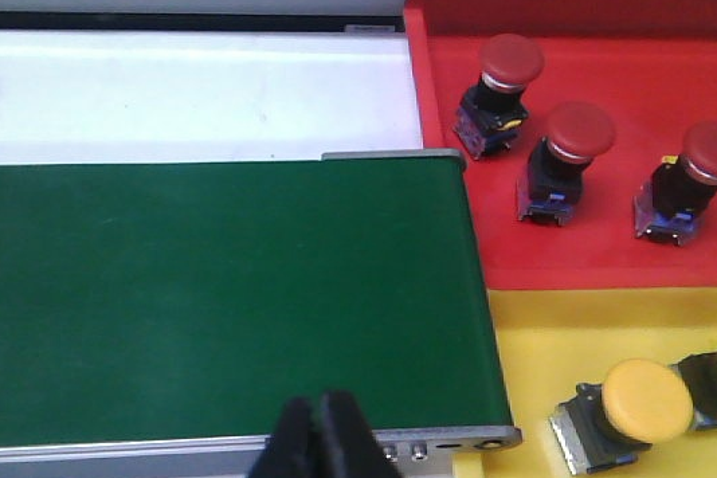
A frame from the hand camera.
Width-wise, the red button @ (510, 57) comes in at 3.6 centimeters.
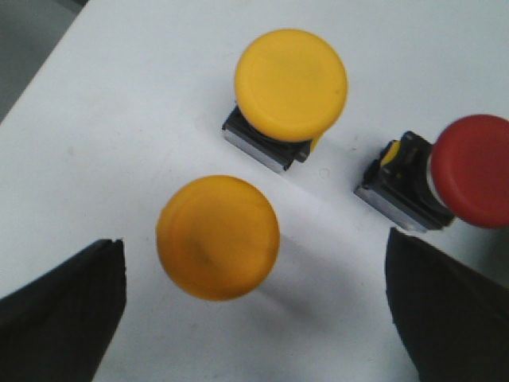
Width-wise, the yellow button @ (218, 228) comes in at 3.8 centimeters.
